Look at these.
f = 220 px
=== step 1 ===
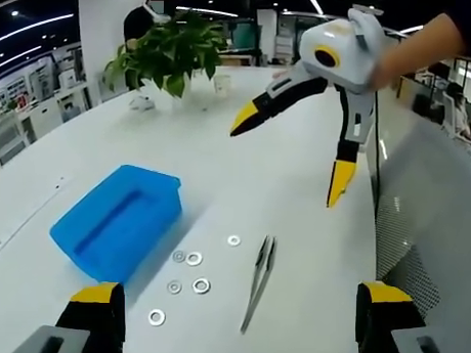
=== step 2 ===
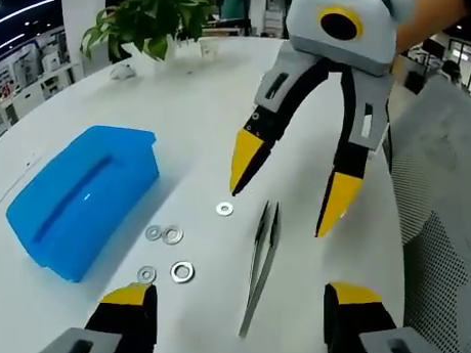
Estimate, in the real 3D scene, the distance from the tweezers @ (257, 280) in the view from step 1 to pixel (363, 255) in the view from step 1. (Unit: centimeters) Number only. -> 14.0
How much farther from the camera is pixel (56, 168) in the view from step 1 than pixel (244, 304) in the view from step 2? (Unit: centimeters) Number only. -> 29.7
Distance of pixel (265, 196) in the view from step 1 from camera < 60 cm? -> Yes
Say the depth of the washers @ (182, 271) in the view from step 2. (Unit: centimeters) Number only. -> 15.5
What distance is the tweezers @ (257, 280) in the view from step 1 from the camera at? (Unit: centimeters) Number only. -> 21.2
